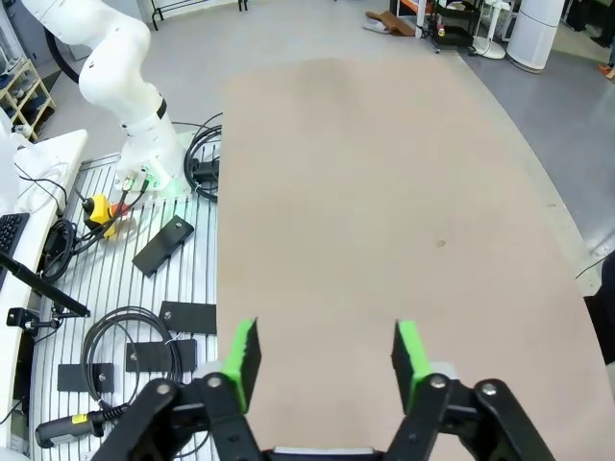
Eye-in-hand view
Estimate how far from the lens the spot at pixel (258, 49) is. About 255.2 centimeters
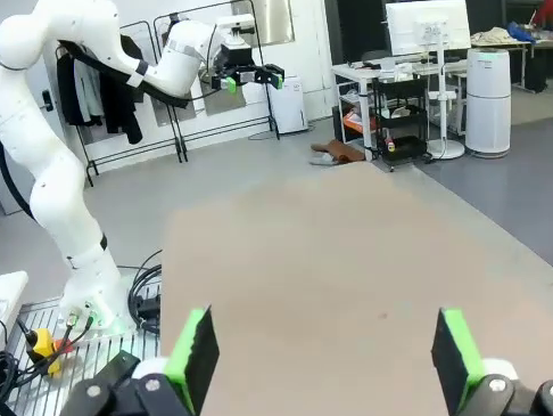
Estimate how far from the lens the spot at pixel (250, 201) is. About 104.6 centimeters
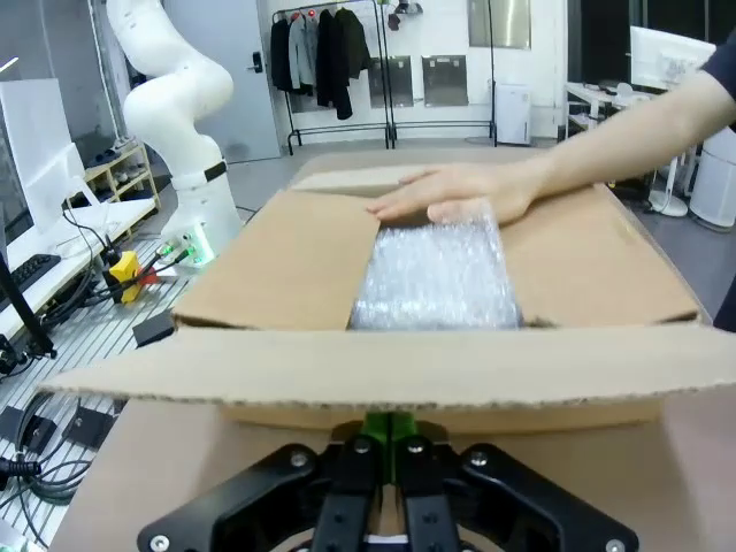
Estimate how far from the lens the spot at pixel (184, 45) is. About 64.3 centimeters
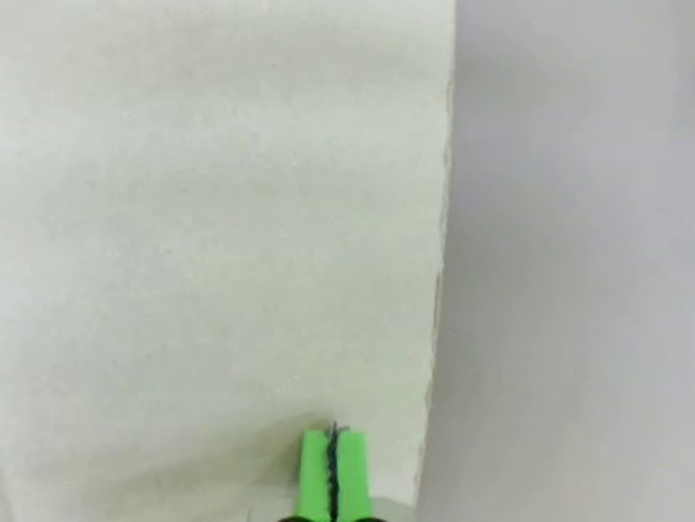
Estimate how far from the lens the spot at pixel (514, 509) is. About 23.0 centimeters
